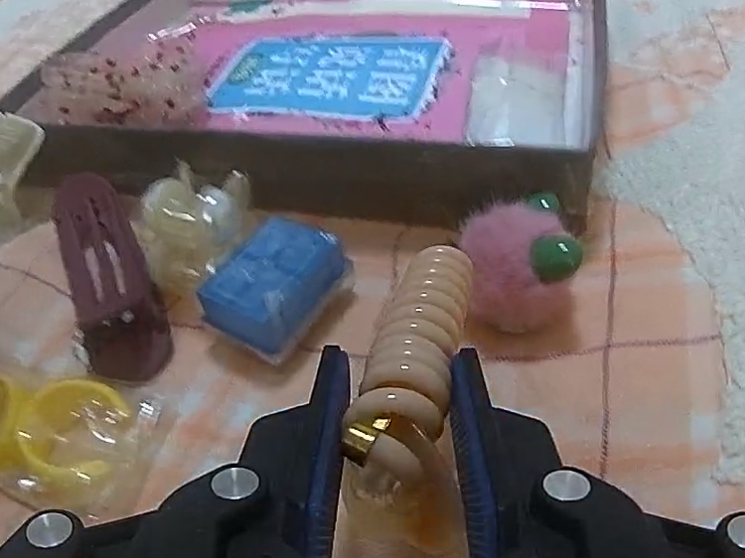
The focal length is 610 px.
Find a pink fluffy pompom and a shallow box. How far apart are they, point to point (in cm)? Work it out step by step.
Pink fluffy pompom: at (512, 297), depth ≈ 16.8 cm
Shallow box: at (395, 81), depth ≈ 30.3 cm
Difference across the image ≈ 9.6 cm
Depth difference = 30.3 - 16.8 = 13.5 cm
Distance = √(difference across the image² + depth difference²) = √(9.6² + 13.5²) = 16.6 cm
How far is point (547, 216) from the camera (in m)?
0.178
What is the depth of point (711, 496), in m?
0.126
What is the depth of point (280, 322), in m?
0.172
